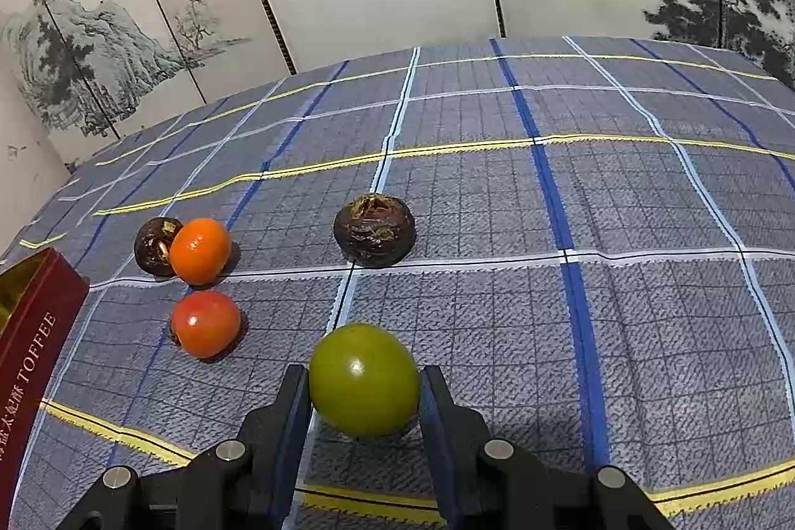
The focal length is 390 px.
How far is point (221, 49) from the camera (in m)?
0.908
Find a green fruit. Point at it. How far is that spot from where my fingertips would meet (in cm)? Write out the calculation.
Where the fingertips would meet: at (365, 384), depth ≈ 12.9 cm
Green fruit: at (363, 381), depth ≈ 10.8 cm
Ahead = object depth - fingertip depth = 10.8 - 12.9 = -2.1 cm
Right of the fingertips ≈ -0.1 cm
Down from the fingertips ≈ -0.7 cm
Distance = √(ahead² + right² + down²) = √((-2.1)² + (-0.1)² + (-0.7)²) = 2.2 cm
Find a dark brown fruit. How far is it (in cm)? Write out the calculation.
Position in the image: (375, 231)
Edge pixels: (341, 249), (410, 212)
Span in the image = √((410 - 341)² + (249 - 212)²) = 78 px
True span ≈ 3.8 cm
Depth = focal length · true span / span in the image = 390 · 3.8 / 78 = 19.0 cm
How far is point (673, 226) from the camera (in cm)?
15.1
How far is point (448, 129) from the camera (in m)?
0.271
